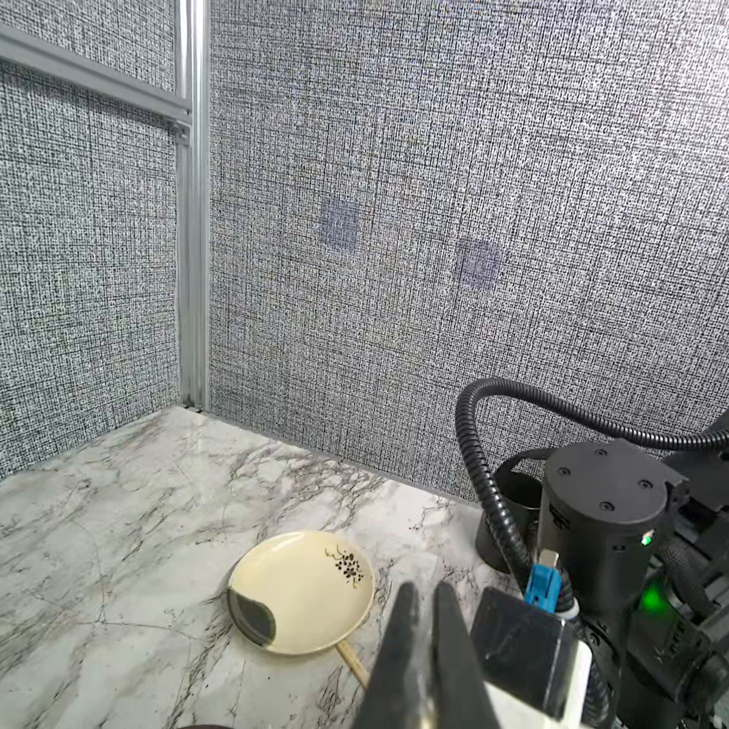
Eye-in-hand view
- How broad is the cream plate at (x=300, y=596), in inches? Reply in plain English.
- From the image, the width of the cream plate at (x=300, y=596) is estimated at 5.7 in.
